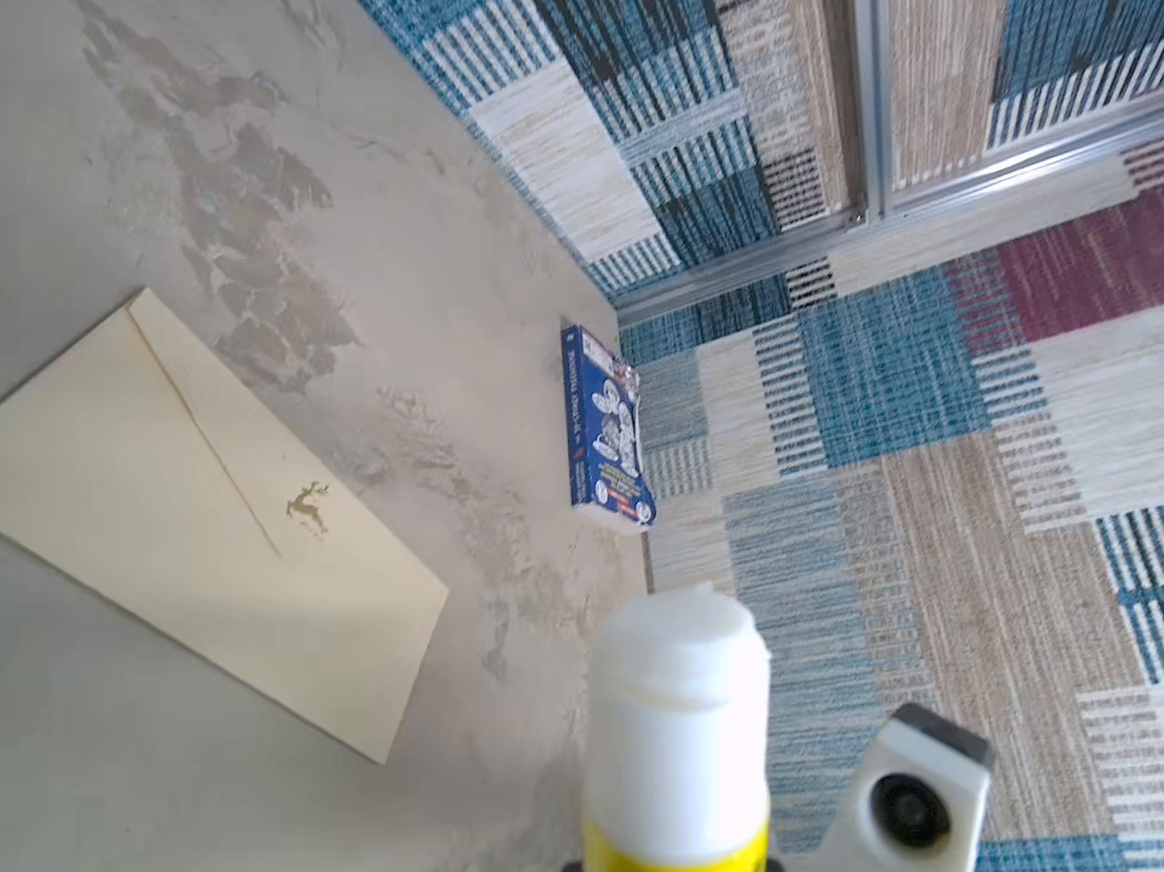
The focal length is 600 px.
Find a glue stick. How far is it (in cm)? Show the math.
Location: (679, 673)
Edge pixels: (584, 809), (769, 809)
Size in pixels = 769 - 584 = 185 px
Real size ≈ 2.4 cm
Distance = focal length * real size / size in pixels = 600 * 2.4 / 185 = 7.8 cm
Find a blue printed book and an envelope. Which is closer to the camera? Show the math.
Blue printed book: pixel (602, 386), depth ≈ 67.4 cm
Envelope: pixel (130, 468), depth ≈ 24.5 cm
Comparison: 24.5 < 67.4
Closer: envelope
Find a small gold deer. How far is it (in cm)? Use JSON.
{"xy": [316, 490], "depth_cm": 32.4}
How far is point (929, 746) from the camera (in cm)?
16.8
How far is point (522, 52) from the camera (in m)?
0.552
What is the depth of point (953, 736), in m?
0.173
